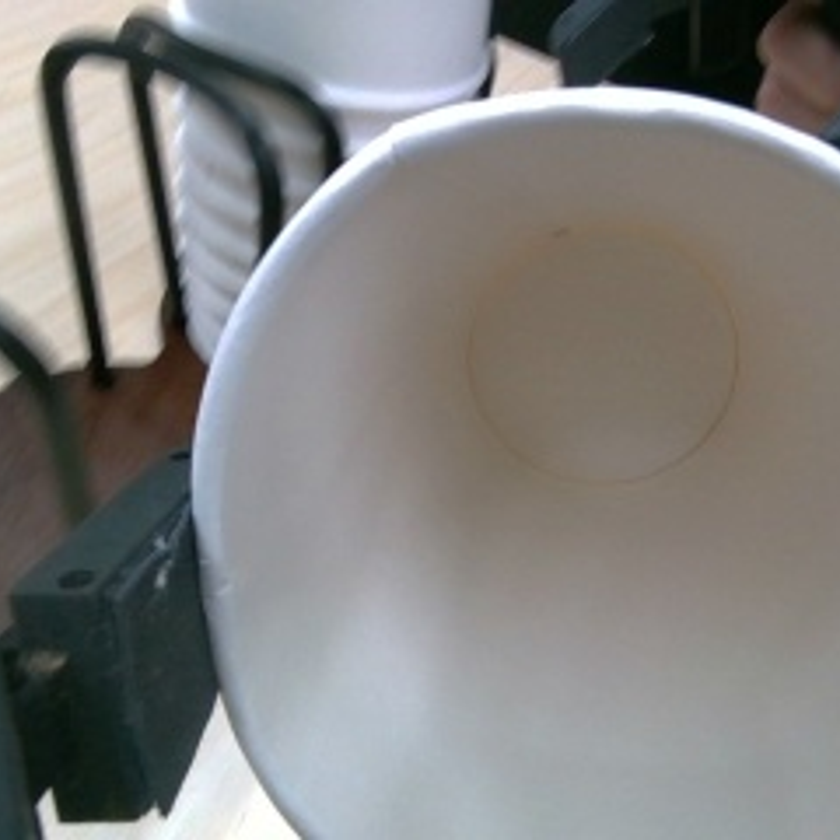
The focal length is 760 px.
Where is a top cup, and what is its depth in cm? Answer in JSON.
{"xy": [372, 50], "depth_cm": 18.6}
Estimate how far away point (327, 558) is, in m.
0.091
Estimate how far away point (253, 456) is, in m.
0.076
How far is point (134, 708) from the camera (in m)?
0.063
